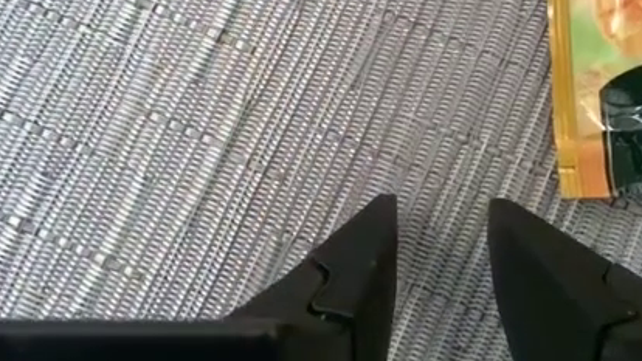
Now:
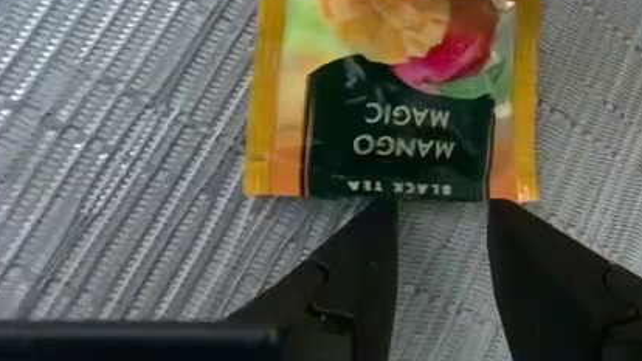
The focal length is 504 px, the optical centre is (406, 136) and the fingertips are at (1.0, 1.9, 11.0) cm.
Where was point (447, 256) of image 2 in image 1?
out of view
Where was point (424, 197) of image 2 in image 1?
out of view
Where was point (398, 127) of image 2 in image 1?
out of view
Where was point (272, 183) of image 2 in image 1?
[584, 187]
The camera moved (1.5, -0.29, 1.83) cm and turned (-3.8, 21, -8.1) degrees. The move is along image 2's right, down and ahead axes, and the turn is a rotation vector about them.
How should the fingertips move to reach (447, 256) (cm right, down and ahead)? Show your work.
Same point in image 1: out of view, so can't triangulate
Estimated depth ≈ 11.7 cm
Right of the camera = (x - centre x) · depth / focal length = (447 - 406) · 11.7 / 504 = 1.0 cm
Down from the camera = (y - centre y) · depth / focal length = (256 - 136) · 11.7 / 504 = 2.8 cm
Offset = (right, down, depth) - fingertips = (1.0, 2.8, 11.7) - (1.0, 1.9, 11.0) = (0.0, 0.9, 0.7) cm
Between the fingers? maybe
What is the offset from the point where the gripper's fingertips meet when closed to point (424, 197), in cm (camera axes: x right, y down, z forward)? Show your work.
Same point in image 1: out of view, so can't triangulate
Estimated depth ≈ 11.0 cm
Right of the camera = (x - centre x) · depth / focal length = (424 - 406) · 11.0 / 504 = 0.4 cm
Down from the camera = (y - centre y) · depth / focal length = (197 - 136) · 11.0 / 504 = 1.3 cm
Offset = (right, down, depth) - fingertips = (0.4, 1.3, 11.0) - (1.0, 1.9, 11.0) = (-0.6, -0.6, 0.0) cm
Between the fingers? yes
